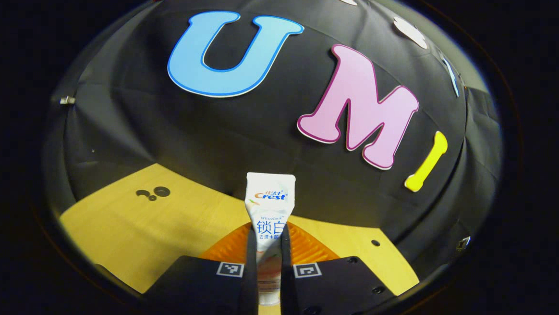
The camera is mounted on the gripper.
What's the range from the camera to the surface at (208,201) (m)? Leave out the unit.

0.424

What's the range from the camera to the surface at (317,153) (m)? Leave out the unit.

0.388

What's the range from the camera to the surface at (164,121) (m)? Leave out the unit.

0.354

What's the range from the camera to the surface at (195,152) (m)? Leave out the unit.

0.405

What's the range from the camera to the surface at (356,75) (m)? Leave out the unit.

0.296

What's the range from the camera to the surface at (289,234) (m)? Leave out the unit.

0.114

